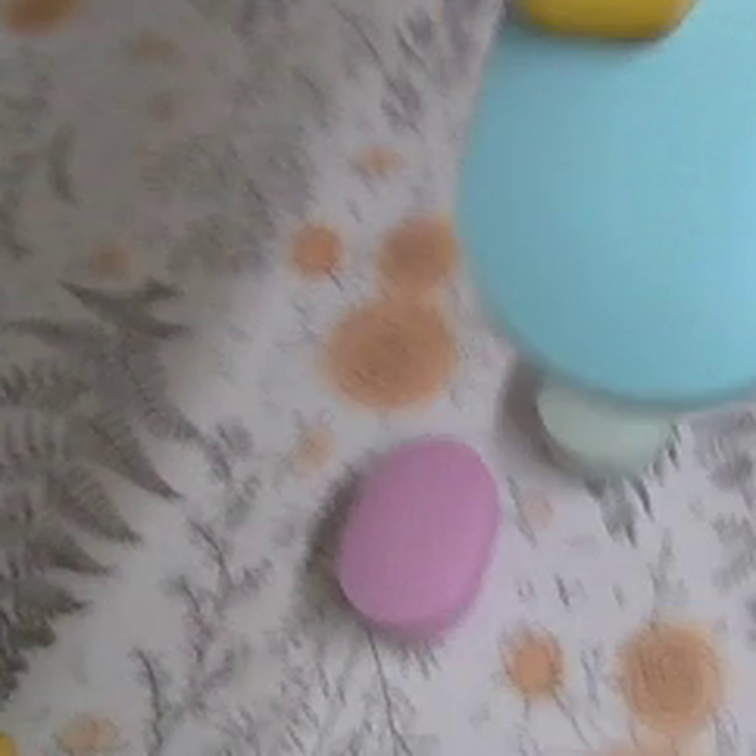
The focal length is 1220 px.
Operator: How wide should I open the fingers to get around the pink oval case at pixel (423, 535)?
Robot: 0.043 metres
